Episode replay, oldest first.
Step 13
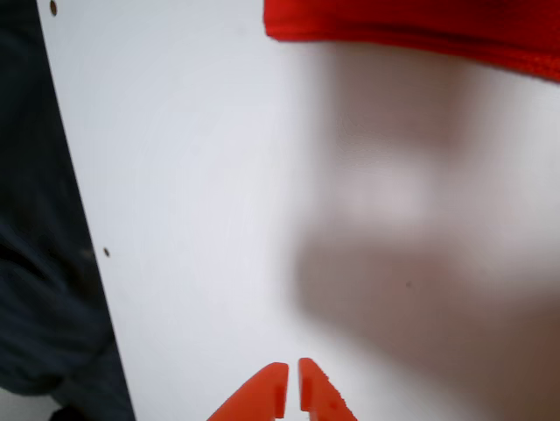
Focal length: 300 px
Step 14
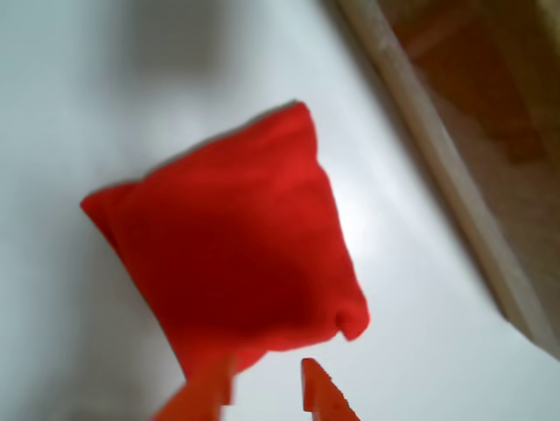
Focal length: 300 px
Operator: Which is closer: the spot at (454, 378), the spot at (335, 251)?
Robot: spot at (335, 251)
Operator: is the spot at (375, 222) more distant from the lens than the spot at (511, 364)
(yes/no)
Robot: no
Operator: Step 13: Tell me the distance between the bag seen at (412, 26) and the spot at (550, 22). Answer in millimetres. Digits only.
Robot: 29
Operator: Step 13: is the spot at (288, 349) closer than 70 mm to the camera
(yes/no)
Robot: no
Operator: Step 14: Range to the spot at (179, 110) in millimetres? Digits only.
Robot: 118
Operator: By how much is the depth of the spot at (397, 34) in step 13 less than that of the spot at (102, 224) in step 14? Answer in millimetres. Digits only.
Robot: 45
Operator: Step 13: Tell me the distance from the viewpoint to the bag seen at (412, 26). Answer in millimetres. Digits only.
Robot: 78
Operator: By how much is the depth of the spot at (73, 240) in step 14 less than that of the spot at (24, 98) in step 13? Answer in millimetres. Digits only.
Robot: 124
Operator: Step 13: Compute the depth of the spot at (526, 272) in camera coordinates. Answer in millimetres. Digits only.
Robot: 83
